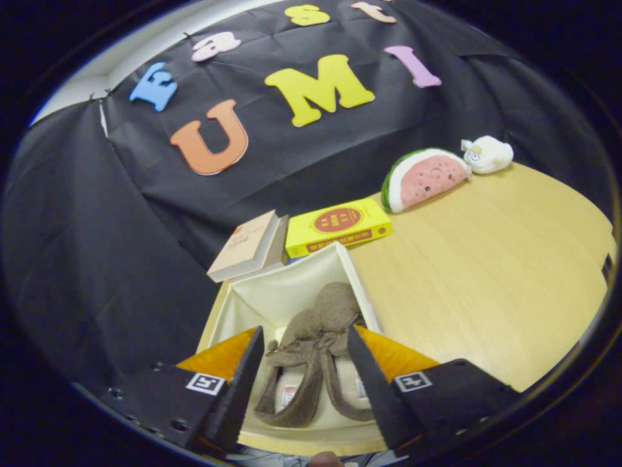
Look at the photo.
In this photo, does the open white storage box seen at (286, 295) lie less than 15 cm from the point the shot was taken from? No
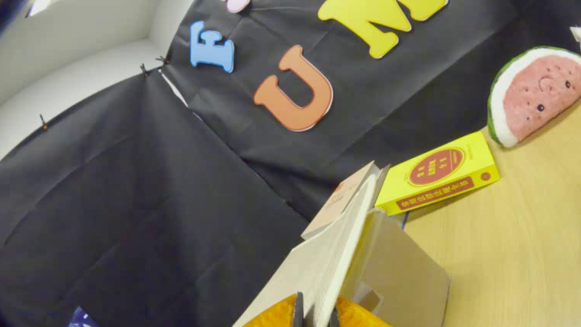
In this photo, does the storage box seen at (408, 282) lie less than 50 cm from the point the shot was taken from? Yes
